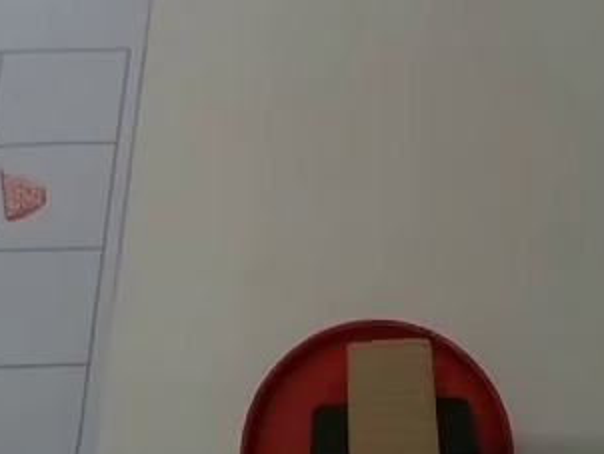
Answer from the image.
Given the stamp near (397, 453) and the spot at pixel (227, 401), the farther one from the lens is the spot at pixel (227, 401).
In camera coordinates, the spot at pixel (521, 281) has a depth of 21.3 cm.
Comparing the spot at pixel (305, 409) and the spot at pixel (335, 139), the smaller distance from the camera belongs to the spot at pixel (305, 409).
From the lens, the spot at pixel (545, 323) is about 20.8 cm away.
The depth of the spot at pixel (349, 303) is 21.5 cm.
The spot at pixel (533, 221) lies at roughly 22.0 cm from the camera.
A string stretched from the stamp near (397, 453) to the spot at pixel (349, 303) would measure 6.1 cm.
